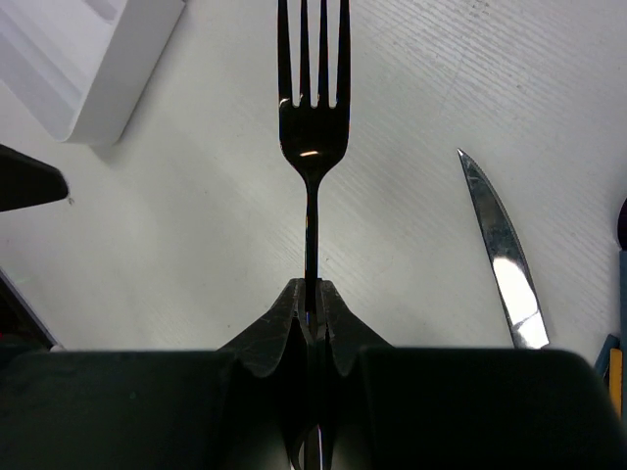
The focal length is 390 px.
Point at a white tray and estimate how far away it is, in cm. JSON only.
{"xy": [79, 58], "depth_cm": 31.7}
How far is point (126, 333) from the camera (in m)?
0.341
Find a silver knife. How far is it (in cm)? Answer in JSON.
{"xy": [519, 298], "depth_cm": 20.4}
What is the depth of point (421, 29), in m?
0.208
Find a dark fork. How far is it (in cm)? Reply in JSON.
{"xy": [312, 132], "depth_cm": 12.9}
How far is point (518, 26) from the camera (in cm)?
19.0
